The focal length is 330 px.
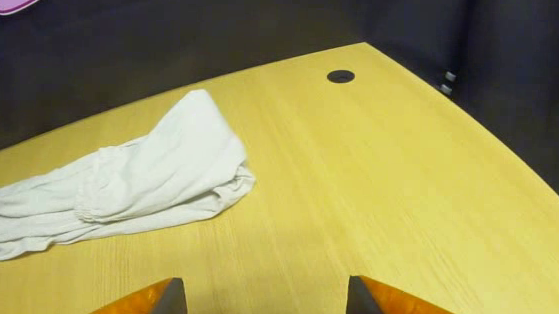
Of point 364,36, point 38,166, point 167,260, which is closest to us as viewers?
point 167,260

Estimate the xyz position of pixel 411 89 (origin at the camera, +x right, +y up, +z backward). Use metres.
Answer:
(0.250, 0.142, -0.555)

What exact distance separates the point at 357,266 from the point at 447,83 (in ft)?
2.121

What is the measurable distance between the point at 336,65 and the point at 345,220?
1.367ft

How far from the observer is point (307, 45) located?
0.668m

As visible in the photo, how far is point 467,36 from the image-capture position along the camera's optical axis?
61.8 centimetres

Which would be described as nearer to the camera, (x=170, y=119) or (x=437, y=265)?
(x=437, y=265)

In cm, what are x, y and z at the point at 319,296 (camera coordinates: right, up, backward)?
(4.4, -16.8, -30.9)

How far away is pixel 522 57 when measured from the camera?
19.91 inches

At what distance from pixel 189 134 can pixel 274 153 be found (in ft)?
0.442

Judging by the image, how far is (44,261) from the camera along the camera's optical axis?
0.364 meters

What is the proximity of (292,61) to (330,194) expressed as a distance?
0.409 m

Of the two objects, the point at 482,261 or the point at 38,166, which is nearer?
the point at 482,261

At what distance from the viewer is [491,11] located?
0.522 meters

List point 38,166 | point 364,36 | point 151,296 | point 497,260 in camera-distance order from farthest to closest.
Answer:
point 364,36 → point 38,166 → point 497,260 → point 151,296

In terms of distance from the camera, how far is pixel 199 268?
0.352 m

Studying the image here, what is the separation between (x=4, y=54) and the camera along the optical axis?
0.397m

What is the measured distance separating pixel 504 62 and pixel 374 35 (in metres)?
0.321

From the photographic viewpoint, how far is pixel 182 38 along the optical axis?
0.549m

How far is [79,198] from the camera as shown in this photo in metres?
0.422

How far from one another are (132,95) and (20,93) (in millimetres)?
255

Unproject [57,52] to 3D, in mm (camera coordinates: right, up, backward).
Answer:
(-408, 218, -457)
